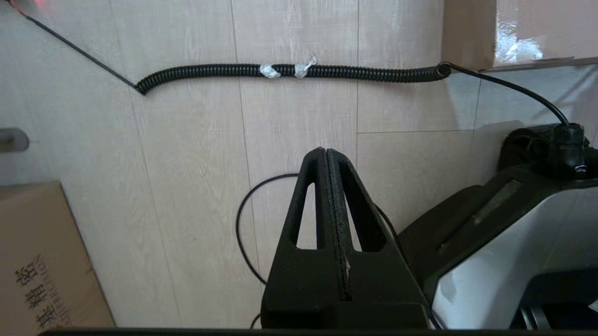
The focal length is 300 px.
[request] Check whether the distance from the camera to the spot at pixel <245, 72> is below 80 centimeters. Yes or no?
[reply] yes
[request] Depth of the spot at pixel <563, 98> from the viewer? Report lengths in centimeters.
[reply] Approximately 50.9 centimeters.
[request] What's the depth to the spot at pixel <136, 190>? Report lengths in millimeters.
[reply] Close to 625 millimeters.
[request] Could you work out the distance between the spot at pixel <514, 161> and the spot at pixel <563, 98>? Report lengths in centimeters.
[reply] Just about 15.6 centimeters.
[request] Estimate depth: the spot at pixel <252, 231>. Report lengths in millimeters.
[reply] I'd say 643 millimeters.
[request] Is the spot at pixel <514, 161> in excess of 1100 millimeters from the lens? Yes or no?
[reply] no
